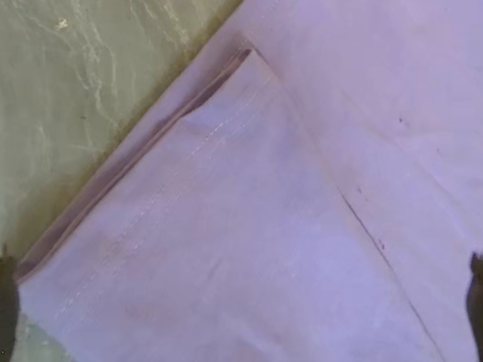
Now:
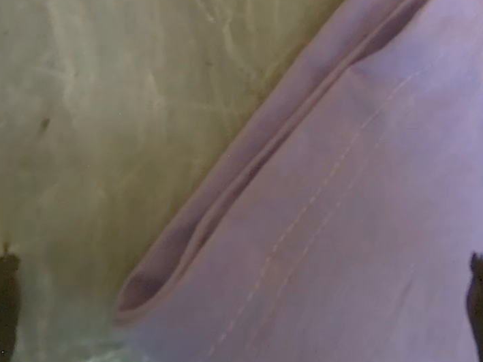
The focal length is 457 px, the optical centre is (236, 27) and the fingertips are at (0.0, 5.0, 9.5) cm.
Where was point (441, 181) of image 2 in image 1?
[242, 194]
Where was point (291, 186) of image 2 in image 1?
[134, 198]
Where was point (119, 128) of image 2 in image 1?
[17, 162]
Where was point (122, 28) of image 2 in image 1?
[22, 95]
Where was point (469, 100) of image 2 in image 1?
[261, 139]
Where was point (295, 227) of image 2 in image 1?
[136, 226]
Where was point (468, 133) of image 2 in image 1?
[261, 161]
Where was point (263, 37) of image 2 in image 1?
[123, 99]
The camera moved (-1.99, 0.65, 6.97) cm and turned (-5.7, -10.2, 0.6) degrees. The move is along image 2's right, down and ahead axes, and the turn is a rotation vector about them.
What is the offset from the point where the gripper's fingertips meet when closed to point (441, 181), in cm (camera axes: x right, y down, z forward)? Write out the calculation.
Same point in image 1: (242, 194)
Lens distortion: small
Without the rotation = (242, 194) rotated by (5.7, 10.2, -0.6) degrees = (325, 146)
Disparity in x = 325 − 441 = -116 px
Pixels from centre = 325 − 236 = 89 px
Depth = (focal length × move right − pixels from centre × move ahead) / disparity = (457 × (-1.99) − 89 × 6.97) / (-116) = (-909.43 − 620.33) / (-116) = -1529.76 / (-116) = 13.2 cm
Right of the camera ≈ 5.9 cm
Down from the camera ≈ 4.2 cm
From the fingertips = (right, down, depth) − fingertips = (5.9, 4.2, 13.2) − (0.0, 5.0, 9.5) = (5.9, -0.8, 3.7) cm
Between the fingers? no
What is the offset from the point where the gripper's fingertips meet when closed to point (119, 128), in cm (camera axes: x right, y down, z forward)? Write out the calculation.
Same point in image 1: (17, 162)
Lens distortion: small, but non-square pixels can throw off triangulation
Depth ≈ 11.1 cm
Right of the camera ≈ -2.8 cm
Down from the camera ≈ 2.3 cm
From the fingertips = (right, down, depth) − fingertips = (-2.8, 2.3, 11.1) − (0.0, 5.0, 9.5) = (-2.8, -2.7, 1.6) cm
Between the fingers? no
